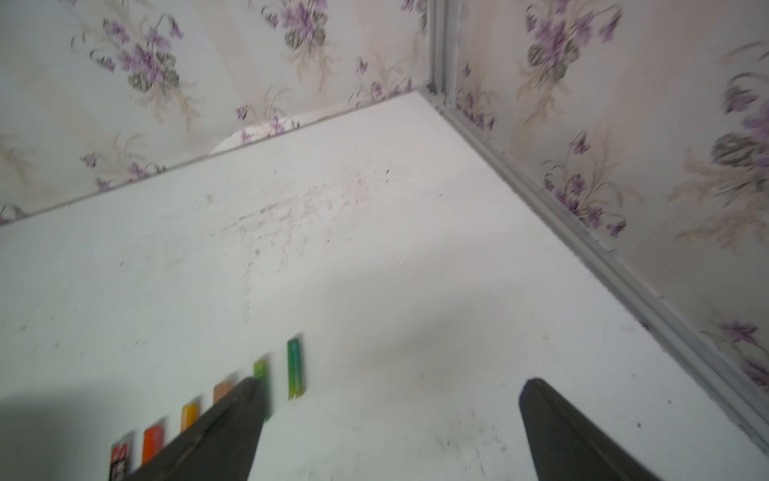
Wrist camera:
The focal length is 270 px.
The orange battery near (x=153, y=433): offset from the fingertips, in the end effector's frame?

Left by 0.175 meters, then down by 0.125 meters, then forward by 0.057 meters.

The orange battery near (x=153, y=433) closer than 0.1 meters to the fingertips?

No.

